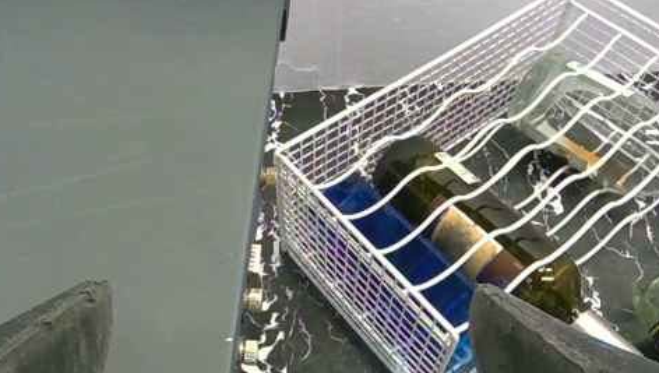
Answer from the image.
Question: Under 100 millimetres from the camera, the spot at pixel (193, 222)? (Y/N)
Answer: N.

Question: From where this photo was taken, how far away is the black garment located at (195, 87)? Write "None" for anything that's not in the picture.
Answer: None

